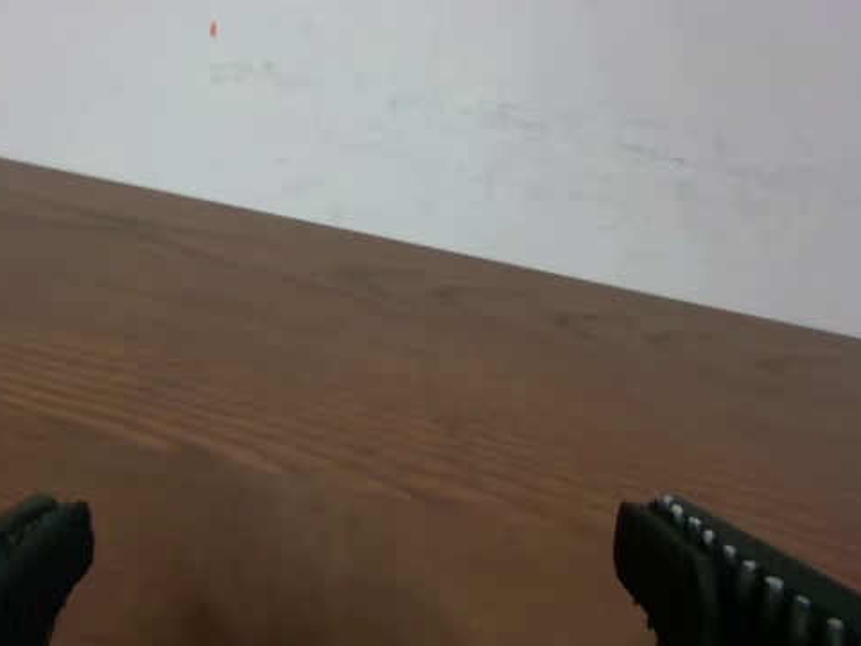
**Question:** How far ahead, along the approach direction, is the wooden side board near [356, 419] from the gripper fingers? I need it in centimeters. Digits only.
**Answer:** 24.9

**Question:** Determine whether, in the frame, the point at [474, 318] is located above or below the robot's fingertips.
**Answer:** above

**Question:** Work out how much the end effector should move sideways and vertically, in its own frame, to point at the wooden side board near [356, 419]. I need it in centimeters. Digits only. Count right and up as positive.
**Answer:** [-0.1, -15.3]

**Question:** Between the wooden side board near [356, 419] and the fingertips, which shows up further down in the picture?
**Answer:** the fingertips

